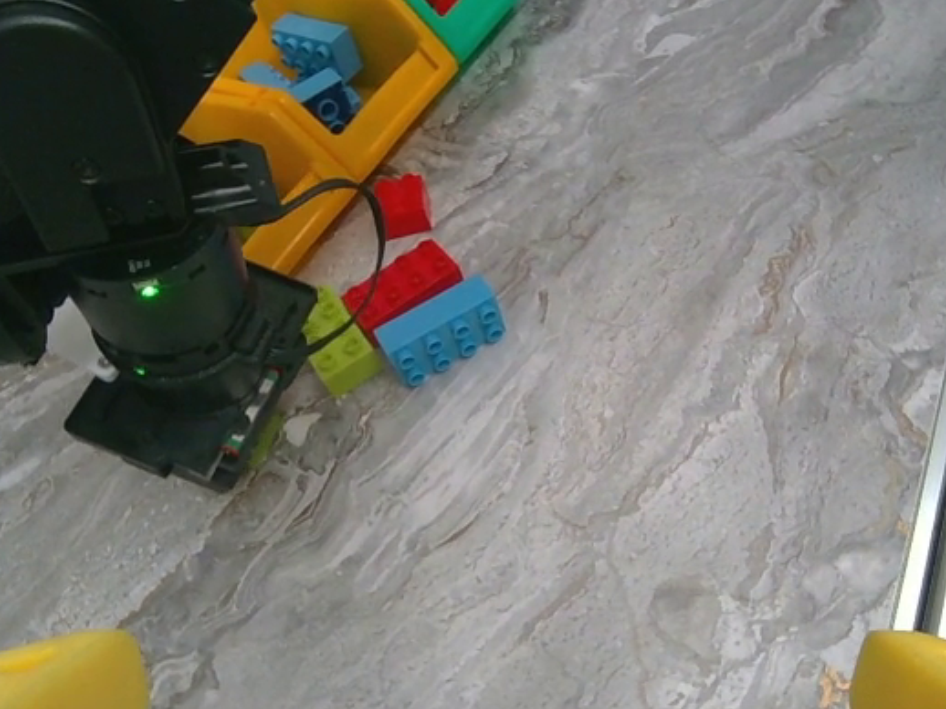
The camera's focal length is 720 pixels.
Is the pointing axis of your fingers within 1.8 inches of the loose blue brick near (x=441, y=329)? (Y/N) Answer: N.
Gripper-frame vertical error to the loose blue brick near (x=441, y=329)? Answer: It's 5.3 centimetres down.
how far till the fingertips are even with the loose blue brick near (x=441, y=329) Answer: The loose blue brick near (x=441, y=329): 27.8 centimetres.
